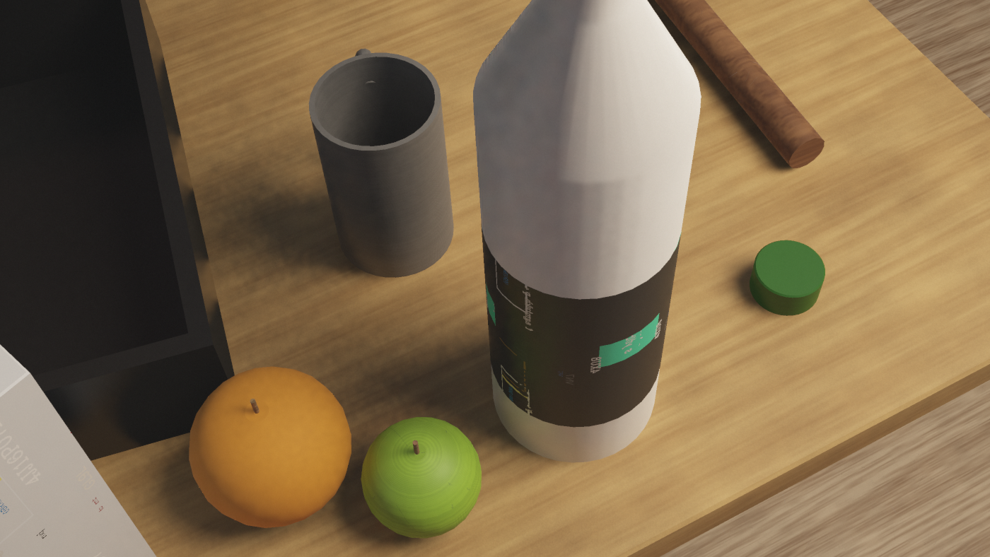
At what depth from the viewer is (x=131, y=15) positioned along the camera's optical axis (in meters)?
0.73

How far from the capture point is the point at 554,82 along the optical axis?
435 millimetres

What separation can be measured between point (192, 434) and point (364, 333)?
128 millimetres

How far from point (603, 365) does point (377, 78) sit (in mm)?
216

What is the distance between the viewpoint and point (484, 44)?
815 millimetres

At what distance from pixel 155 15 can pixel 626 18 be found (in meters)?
0.51

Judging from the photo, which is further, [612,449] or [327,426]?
[612,449]

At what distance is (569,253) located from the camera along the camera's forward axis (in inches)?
19.16

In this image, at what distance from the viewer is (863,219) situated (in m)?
0.72

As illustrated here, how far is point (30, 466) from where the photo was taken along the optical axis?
0.48 metres

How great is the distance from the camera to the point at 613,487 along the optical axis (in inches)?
24.88

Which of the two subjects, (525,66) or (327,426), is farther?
(327,426)

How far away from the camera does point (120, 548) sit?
0.57 meters

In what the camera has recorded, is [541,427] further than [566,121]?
Yes

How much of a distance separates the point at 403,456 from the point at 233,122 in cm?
29.8

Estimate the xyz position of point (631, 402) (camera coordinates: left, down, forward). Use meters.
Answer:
(-0.068, 0.061, 0.604)

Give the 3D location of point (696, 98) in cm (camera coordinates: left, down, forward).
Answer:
(-7.7, -6.8, 46.6)
